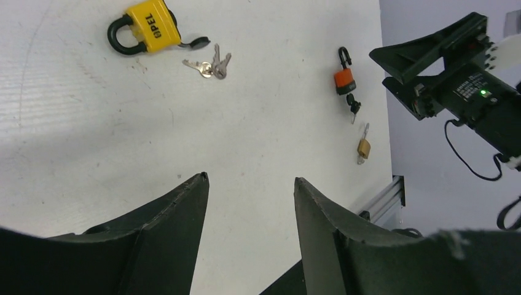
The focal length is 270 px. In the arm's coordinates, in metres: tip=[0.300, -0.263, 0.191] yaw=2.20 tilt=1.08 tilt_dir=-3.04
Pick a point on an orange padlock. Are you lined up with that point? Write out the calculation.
Orange padlock: at (344, 81)
Spot straight below the gripper: (140, 162)
Gap right in the image: about 0.364 m
Gap up in the image: about 0.142 m
Image right, in the arm's axes = (cos(yaw), sin(yaw)) = (cos(2.20), sin(2.20)) = (-0.589, 0.808)
Image up, in the arm's axes = (-sin(yaw), cos(yaw)) = (-0.808, -0.589)
Move = gap right * image right + gap up * image up = 0.364 * (-0.589, 0.808) + 0.142 * (-0.808, -0.589) = (-0.329, 0.210) m
Target = tip + move = (0.300, -0.263) + (-0.329, 0.210) = (-0.029, -0.053) m
Distance to move = sqrt((-0.329)^2 + 0.210^2) = 0.390 m
Lined up (within 0.02 m)? 0.390 >= 0.02, so no
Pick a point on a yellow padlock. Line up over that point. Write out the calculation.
Yellow padlock: at (148, 18)
Spot straight below the gripper: (140, 162)
Gap right in the image: about -0.002 m
Gap up in the image: about 0.142 m
Image right, in the arm's axes = (cos(yaw), sin(yaw)) = (cos(2.20), sin(2.20)) = (-0.589, 0.808)
Image up, in the arm's axes = (-sin(yaw), cos(yaw)) = (-0.808, -0.589)
Move = gap right * image right + gap up * image up = -0.002 * (-0.589, 0.808) + 0.142 * (-0.808, -0.589) = (-0.114, -0.085) m
Target = tip + move = (0.300, -0.263) + (-0.114, -0.085) = (0.186, -0.348) m
Distance to move = sqrt((-0.114)^2 + (-0.085)^2) = 0.142 m
Lined up already (within 0.02 m)? 0.142 >= 0.02, so no
